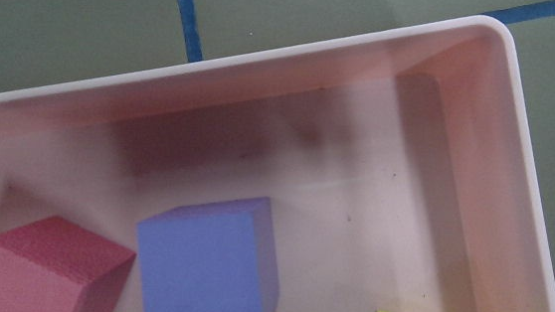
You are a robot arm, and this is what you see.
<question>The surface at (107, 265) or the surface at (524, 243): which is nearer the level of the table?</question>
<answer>the surface at (107, 265)</answer>
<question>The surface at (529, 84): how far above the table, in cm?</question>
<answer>0.0 centimetres</answer>
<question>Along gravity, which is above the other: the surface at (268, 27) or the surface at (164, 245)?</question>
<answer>the surface at (164, 245)</answer>
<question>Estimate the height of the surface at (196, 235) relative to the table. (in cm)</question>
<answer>6.2 centimetres</answer>
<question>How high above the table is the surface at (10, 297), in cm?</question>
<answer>6.2 centimetres</answer>
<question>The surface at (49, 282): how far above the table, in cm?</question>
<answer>6.2 centimetres</answer>
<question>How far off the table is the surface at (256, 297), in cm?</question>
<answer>6.3 centimetres</answer>
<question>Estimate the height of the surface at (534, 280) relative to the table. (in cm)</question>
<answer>9.0 centimetres</answer>
